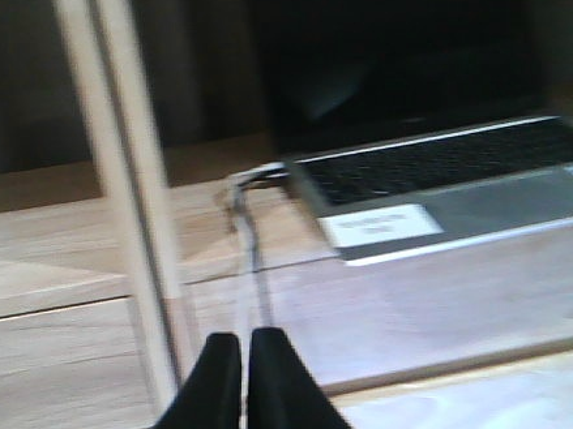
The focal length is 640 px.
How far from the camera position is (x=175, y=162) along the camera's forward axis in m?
0.733

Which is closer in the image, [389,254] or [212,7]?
[389,254]

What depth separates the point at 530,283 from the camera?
59.4 centimetres

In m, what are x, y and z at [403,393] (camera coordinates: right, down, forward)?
(0.108, 0.166, 0.607)

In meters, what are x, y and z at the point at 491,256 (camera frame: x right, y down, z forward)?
(0.176, 0.036, 0.572)

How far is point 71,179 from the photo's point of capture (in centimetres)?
71.2

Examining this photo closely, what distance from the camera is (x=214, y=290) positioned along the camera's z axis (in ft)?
1.712

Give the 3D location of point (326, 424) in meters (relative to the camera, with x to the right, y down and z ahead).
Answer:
(0.005, 0.028, 0.085)

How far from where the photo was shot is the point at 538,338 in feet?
2.038

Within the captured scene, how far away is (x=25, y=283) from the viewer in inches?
19.72

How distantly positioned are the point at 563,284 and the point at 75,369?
43.4cm

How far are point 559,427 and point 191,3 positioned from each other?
0.615m

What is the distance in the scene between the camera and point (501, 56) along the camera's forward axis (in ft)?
2.353

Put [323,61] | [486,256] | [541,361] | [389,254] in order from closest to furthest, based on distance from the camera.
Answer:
1. [389,254]
2. [486,256]
3. [541,361]
4. [323,61]

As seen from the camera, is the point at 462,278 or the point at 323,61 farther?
the point at 323,61

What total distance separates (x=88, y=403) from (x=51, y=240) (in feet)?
0.480

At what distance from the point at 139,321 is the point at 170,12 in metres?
0.419

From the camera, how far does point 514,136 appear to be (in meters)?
0.663

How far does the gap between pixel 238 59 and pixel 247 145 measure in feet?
0.415

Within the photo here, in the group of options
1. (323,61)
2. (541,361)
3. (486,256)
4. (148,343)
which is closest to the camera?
(148,343)

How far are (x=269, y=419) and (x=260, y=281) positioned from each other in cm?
43.9

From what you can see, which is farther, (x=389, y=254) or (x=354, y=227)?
(x=354, y=227)

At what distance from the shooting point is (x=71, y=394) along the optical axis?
1.738 ft
